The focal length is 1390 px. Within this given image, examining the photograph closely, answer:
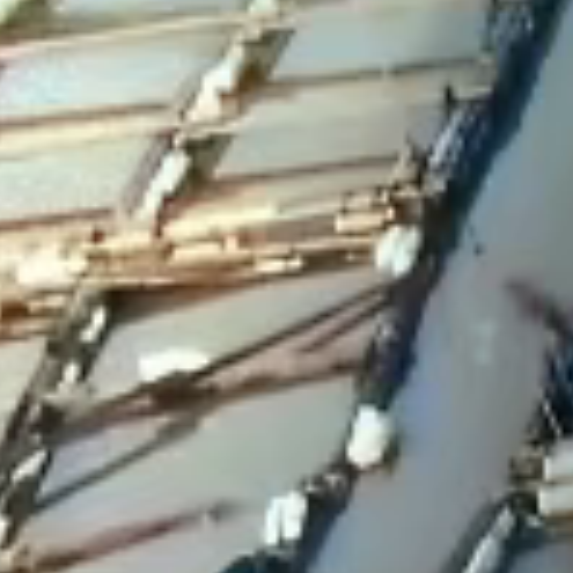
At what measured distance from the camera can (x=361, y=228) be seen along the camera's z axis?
317 mm

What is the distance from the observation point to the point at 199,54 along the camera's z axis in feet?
0.99

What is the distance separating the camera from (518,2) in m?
0.33

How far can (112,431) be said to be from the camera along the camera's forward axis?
29.4cm

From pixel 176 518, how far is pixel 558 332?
0.343ft

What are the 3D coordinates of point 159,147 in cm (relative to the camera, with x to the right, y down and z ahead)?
(-2.7, -2.9, 29.8)

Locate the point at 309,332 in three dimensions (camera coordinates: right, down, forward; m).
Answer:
(0.005, 0.010, 0.312)

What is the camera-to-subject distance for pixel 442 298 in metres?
0.33

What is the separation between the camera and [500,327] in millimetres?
331

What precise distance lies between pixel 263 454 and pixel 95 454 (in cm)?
3.9

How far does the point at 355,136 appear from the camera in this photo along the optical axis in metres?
0.32

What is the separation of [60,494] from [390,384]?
8.1 centimetres

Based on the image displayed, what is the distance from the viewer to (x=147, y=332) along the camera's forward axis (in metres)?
0.30

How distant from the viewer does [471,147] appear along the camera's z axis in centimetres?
32.8

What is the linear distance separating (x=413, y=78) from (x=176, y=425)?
96mm

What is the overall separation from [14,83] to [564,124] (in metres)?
0.13

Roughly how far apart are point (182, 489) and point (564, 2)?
0.15 meters

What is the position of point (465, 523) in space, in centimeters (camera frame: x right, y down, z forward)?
(4.3, 5.6, 32.9)
